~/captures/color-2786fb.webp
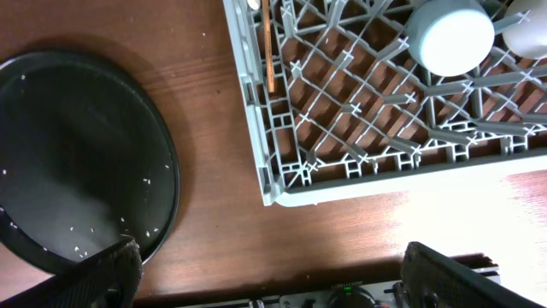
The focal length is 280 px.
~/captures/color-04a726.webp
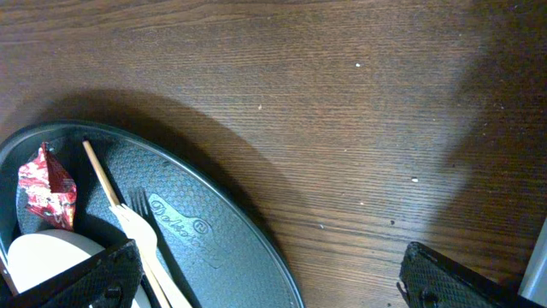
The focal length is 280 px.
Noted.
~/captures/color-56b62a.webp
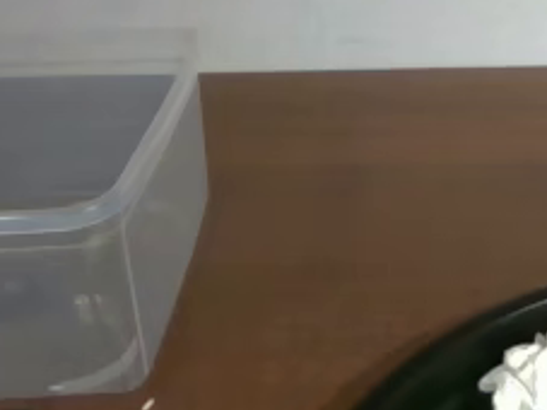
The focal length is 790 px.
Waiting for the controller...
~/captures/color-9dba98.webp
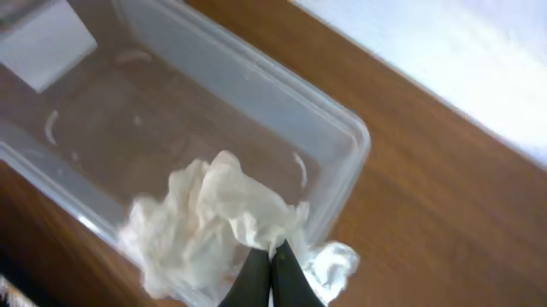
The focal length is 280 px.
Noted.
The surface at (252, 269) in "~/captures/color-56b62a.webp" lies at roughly 41.2 cm from the camera.
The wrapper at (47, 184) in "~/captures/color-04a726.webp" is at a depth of 25.3 cm.
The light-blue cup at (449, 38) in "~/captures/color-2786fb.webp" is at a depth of 24.7 cm.
